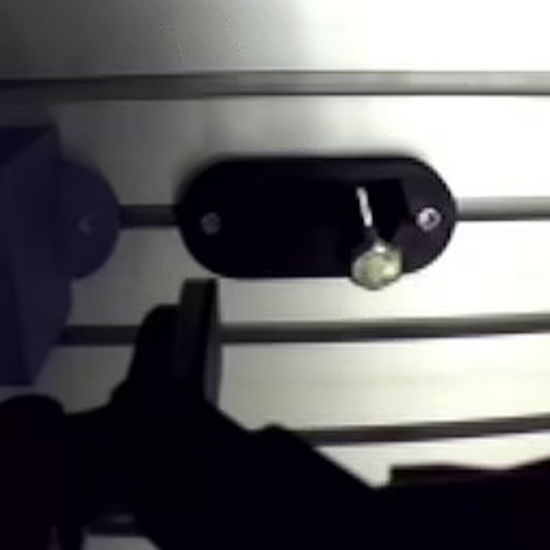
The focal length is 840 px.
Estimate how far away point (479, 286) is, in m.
0.329
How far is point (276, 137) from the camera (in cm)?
31.1
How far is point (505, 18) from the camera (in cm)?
30.1
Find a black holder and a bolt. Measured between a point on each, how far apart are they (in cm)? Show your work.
Black holder: pixel (273, 208), depth ≈ 30.5 cm
Bolt: pixel (371, 260), depth ≈ 26.8 cm
Difference in the image plane ≈ 3.6 cm
Depth difference = 30.5 − 26.8 = 3.7 cm
Straight-line distance = √(difference in the image plane² + depth difference²) = √(3.6² + 3.7²) = 5.2 cm
